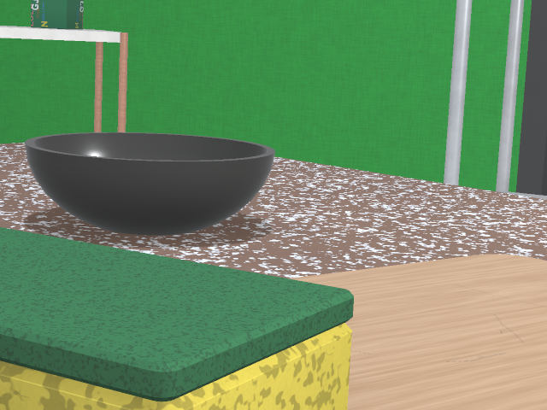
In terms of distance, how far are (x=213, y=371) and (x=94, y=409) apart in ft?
0.064

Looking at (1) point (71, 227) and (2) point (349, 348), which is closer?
(2) point (349, 348)

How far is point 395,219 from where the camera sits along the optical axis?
1.529 ft

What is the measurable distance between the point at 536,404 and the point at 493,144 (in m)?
2.708

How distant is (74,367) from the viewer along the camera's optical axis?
0.174 metres

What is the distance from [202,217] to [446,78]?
2.591m

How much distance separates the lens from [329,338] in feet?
0.693

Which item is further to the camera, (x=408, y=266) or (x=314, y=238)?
(x=314, y=238)

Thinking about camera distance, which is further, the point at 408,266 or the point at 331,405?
the point at 408,266

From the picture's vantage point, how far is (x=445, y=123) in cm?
293.8

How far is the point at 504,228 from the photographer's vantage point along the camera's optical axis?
0.458m

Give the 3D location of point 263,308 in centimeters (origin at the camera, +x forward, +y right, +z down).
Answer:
(20.1, -0.2, 1.9)

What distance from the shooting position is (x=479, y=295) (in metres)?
0.337

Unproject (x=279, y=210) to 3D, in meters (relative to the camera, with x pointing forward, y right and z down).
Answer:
(0.476, 0.003, 0.002)

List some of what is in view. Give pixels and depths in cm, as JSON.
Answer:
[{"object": "bowl", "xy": [149, 183], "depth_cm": 37.9}]

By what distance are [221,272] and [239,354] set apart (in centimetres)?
4.9

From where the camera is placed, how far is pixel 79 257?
237 millimetres

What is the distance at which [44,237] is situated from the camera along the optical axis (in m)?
0.257
